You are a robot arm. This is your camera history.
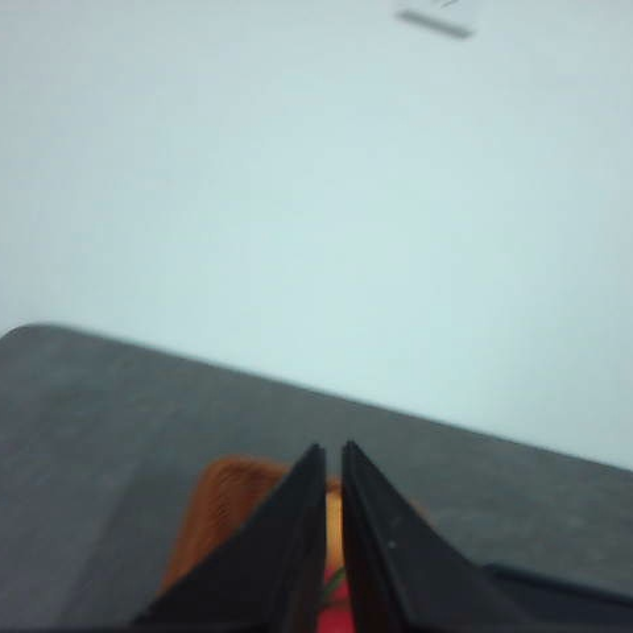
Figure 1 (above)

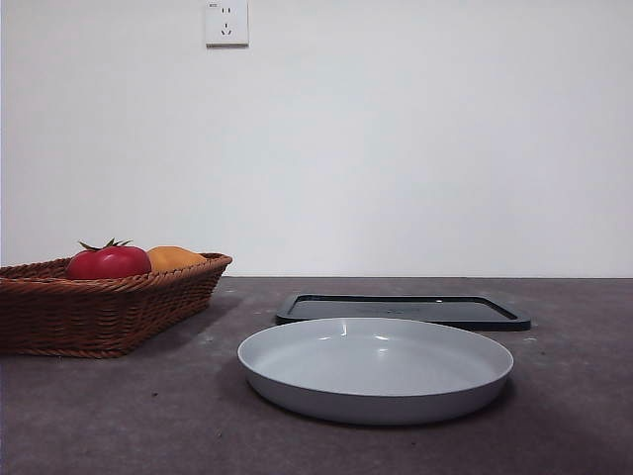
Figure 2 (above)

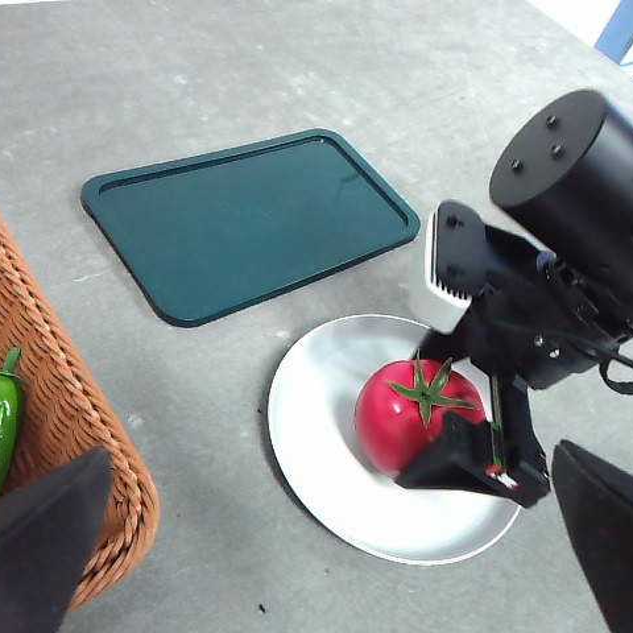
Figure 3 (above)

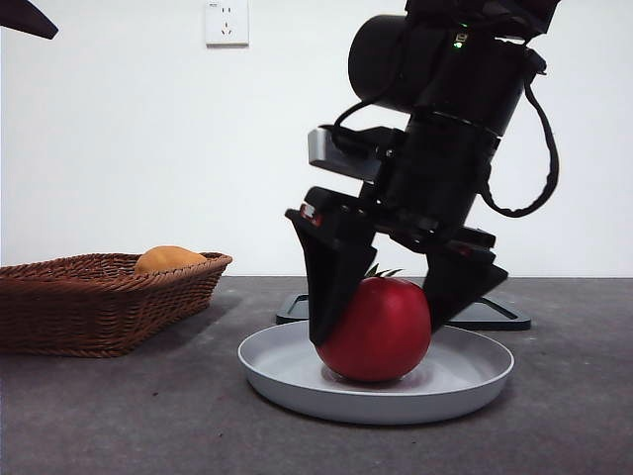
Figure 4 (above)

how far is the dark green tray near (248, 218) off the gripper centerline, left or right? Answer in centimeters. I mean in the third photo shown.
Looks like 7.7 cm to the left.

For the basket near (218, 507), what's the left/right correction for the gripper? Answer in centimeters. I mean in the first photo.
9.4 cm to the left, approximately.

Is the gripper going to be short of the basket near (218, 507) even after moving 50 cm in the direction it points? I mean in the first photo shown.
No

